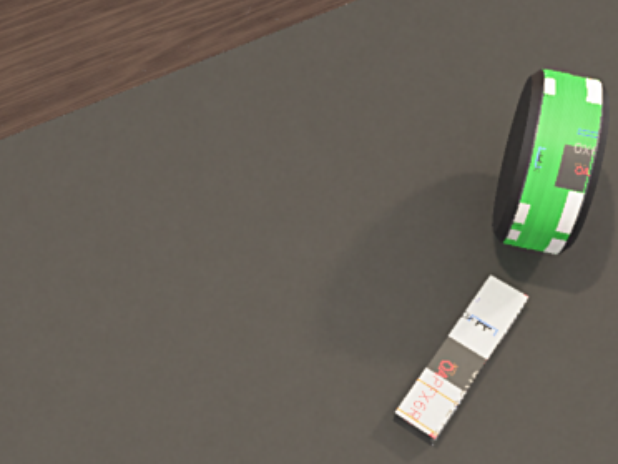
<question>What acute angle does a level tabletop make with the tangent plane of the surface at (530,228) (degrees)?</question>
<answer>approx. 88°</answer>
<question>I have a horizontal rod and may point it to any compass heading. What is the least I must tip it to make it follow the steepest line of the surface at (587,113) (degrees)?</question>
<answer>approx. 4°</answer>
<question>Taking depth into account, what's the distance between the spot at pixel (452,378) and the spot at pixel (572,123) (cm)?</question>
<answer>approx. 12.5cm</answer>
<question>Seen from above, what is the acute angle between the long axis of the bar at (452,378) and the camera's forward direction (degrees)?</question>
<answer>approx. 30°</answer>
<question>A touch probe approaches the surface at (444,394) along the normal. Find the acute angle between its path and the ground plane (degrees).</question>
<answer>approx. 90°</answer>
